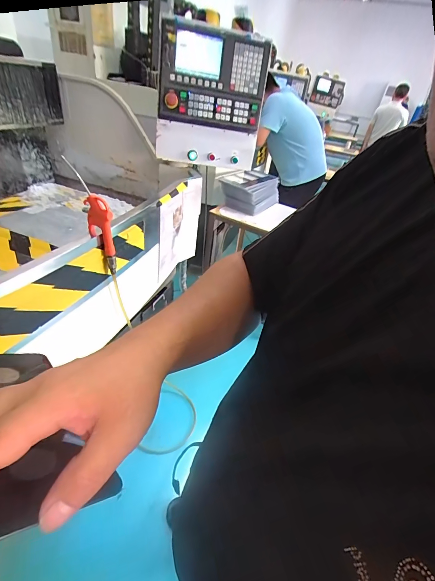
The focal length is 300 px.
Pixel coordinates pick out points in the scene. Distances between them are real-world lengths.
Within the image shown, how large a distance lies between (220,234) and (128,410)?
6.980 feet

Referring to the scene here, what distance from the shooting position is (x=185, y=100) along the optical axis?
1102 mm

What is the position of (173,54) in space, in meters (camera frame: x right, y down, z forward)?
(-0.145, -0.778, 1.001)

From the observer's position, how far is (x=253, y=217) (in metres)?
1.782

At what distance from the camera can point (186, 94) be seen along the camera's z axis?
1.090 m

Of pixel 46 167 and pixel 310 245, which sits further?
pixel 46 167

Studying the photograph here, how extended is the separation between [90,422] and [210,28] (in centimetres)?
130.6

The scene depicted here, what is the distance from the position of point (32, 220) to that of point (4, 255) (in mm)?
226

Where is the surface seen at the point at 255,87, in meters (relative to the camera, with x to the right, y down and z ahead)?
(0.143, -0.755, 1.125)

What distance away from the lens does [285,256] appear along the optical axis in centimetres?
30.2

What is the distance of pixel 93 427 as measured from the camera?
0.622 feet

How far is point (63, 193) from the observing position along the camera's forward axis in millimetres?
1241

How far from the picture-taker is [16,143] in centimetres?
134.8

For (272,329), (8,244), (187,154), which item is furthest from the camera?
(187,154)

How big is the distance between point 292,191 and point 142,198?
1215 mm

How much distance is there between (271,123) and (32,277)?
194.0 centimetres

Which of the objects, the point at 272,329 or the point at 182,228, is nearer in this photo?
the point at 272,329

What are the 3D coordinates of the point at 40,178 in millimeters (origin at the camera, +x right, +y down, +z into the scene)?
(-872, -551, 1490)

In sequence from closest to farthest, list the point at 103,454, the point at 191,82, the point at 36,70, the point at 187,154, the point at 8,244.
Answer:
1. the point at 103,454
2. the point at 8,244
3. the point at 191,82
4. the point at 187,154
5. the point at 36,70

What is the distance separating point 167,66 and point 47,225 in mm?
681

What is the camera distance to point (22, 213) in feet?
3.492

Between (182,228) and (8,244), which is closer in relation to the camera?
(8,244)

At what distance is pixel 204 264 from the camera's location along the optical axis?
2.068m
